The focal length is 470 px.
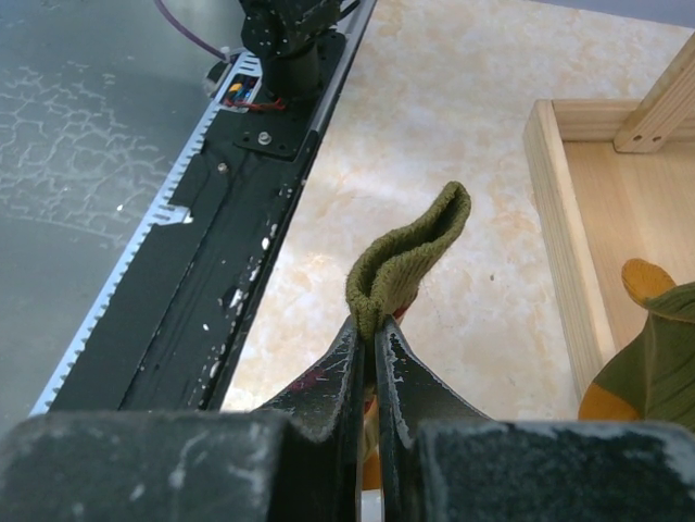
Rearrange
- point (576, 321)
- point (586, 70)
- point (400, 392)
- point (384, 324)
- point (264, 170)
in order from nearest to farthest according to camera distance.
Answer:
1. point (400, 392)
2. point (384, 324)
3. point (576, 321)
4. point (264, 170)
5. point (586, 70)

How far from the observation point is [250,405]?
15.36 inches

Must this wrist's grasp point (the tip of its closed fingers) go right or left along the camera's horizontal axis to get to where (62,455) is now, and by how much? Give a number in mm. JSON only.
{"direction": "left", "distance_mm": 28}

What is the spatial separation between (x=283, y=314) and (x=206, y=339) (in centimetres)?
6.8

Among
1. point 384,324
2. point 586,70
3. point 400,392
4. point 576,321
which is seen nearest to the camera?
point 400,392

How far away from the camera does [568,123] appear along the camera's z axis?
1.536ft

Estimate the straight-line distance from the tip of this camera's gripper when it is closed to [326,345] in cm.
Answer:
26.7

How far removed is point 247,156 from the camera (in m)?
0.503

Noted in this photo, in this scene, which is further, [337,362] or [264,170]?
[264,170]

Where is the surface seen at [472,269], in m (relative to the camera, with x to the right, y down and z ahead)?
(0.119, 0.008, 0.436)

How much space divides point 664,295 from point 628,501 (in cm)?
21.3

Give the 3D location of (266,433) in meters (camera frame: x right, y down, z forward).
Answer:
(-0.006, 0.012, 0.034)

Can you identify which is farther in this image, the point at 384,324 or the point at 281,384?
the point at 281,384

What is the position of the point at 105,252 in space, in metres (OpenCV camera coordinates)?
(-0.224, -0.008, 0.455)

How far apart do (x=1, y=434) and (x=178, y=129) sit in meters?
0.321

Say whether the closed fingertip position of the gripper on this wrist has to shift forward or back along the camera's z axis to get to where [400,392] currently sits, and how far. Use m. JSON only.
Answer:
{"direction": "back", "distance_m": 0.063}

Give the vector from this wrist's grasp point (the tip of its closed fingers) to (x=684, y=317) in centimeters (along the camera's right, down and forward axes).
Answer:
(14.0, 0.3, 4.5)

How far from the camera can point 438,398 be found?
0.082 m

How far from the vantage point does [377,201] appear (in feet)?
1.558

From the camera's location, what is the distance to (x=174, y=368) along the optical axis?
405 mm

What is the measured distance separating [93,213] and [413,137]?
332mm

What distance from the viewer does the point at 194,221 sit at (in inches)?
18.37

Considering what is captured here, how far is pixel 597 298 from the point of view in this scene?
1.184ft

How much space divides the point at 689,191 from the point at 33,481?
0.573 meters

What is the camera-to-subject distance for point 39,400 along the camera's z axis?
1.301 feet

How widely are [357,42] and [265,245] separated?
299mm
